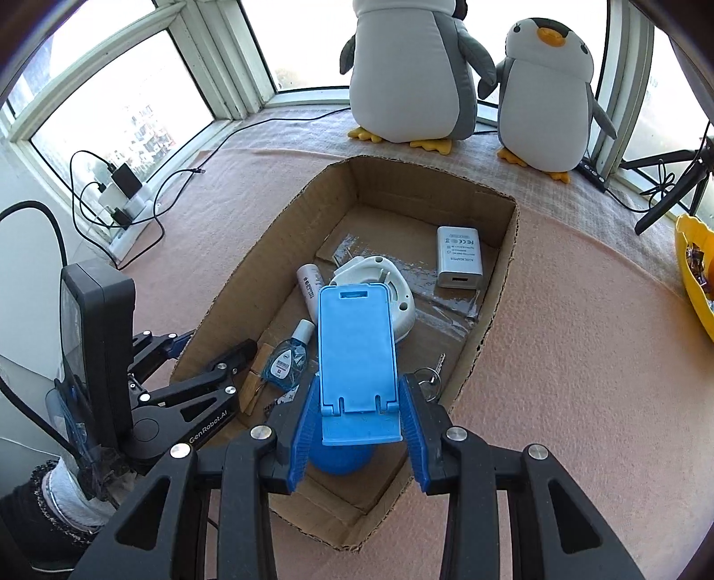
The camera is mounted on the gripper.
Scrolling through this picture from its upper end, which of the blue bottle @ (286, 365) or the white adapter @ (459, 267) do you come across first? The white adapter.
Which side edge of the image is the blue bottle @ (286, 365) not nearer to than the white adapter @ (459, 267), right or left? Right.
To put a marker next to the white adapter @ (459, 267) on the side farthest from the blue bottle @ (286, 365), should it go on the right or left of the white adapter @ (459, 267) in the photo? Right.
